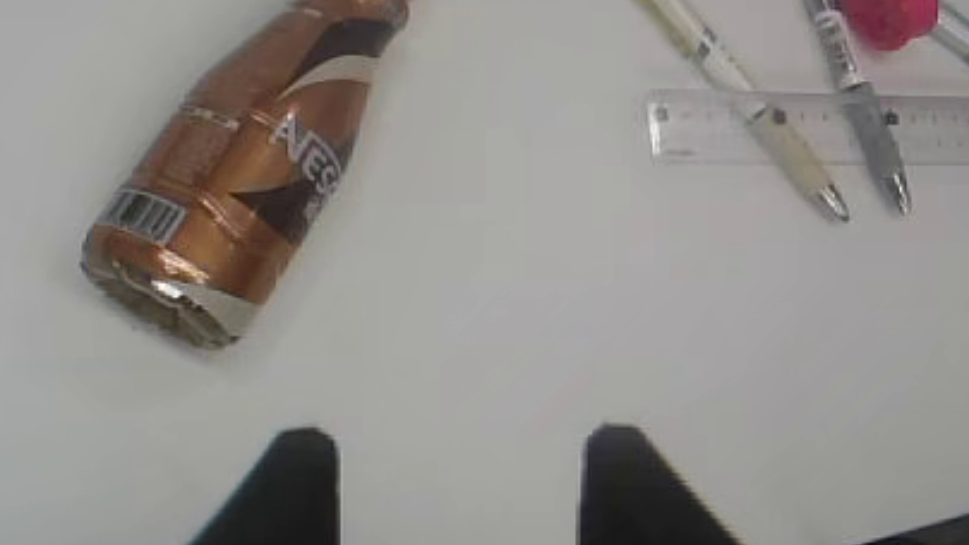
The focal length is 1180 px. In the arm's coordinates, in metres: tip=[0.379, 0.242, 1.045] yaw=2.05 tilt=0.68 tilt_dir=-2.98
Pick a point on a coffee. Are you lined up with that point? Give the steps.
Coffee: pixel (262, 128)
Spot straight below the gripper: (232, 528)
Offset right in the picture: about -0.002 m
Offset up in the picture: about 0.119 m
Picture right, in the arm's axes = (cos(yaw), sin(yaw)) = (cos(2.05), sin(2.05)) = (-0.461, 0.887)
Picture up, in the arm's axes = (-sin(yaw), cos(yaw)) = (-0.887, -0.461)
Move = offset right * picture right + offset up * picture up = -0.002 * (-0.461, 0.887) + 0.119 * (-0.887, -0.461) = (-0.105, -0.057) m
Target = tip + move = (0.379, 0.242) + (-0.105, -0.057) = (0.274, 0.185) m
Distance to move = sqrt((-0.105)^2 + (-0.057)^2) = 0.119 m
Lined up (within 0.02 m)? 0.119 >= 0.02, so no
